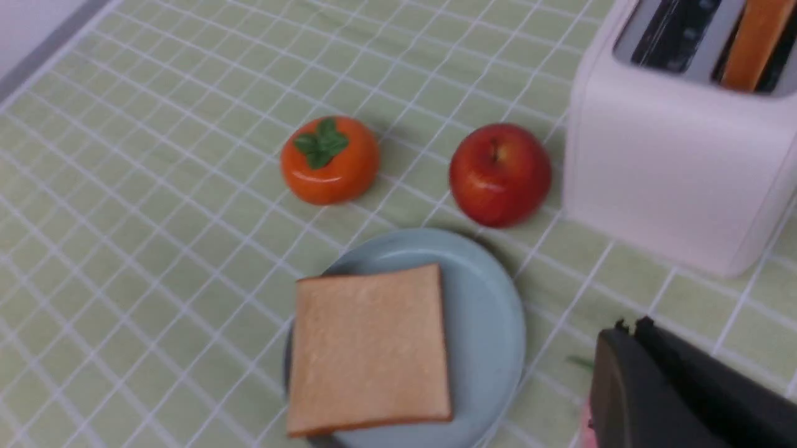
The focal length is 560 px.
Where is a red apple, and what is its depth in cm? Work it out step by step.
Pixel: (499, 170)
Endpoints: (463, 211), (536, 138)
Span in the image = √((536 − 463)² + (211 − 138)²) = 103 px
Real span ≈ 7.9 cm
Depth = focal length × real span ÷ span in the image = 560 × 7.9 ÷ 103 = 43.0 cm
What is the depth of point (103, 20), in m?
0.837
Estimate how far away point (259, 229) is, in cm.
54.8
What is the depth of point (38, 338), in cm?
55.9
